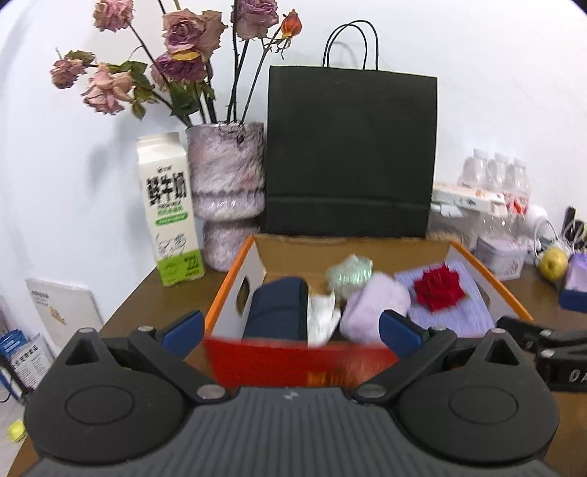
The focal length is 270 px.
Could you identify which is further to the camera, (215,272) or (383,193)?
(215,272)

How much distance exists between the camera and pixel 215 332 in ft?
0.729

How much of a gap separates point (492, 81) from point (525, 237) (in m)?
0.353

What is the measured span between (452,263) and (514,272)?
23.1 centimetres

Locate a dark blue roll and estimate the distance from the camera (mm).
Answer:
[281, 312], 274 mm

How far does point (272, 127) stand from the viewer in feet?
1.196

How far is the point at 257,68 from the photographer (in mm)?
397

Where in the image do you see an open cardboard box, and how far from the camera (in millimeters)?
(240, 273), 327 millimeters

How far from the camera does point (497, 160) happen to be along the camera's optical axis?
16.86 inches

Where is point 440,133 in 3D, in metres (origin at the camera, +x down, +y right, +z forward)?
(-0.216, 0.288, 0.445)

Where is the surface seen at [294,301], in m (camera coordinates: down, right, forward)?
(0.060, 0.002, 0.288)

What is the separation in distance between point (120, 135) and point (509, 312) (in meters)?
0.735

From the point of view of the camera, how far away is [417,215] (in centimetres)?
39.0

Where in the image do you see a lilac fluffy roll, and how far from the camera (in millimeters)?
[374,305], 250 millimeters

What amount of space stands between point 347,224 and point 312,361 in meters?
0.246

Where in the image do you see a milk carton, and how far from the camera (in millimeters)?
[169,209], 370 millimeters

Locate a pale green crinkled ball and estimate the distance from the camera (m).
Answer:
(350, 273), 0.338 m

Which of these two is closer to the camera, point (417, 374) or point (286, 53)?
point (417, 374)

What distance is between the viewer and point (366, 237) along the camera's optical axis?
41.1 cm

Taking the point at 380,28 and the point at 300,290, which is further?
the point at 380,28

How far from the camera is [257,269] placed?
1.308 ft

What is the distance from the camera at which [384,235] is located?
40.8 cm

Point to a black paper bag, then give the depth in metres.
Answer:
[350,154], 0.372 metres
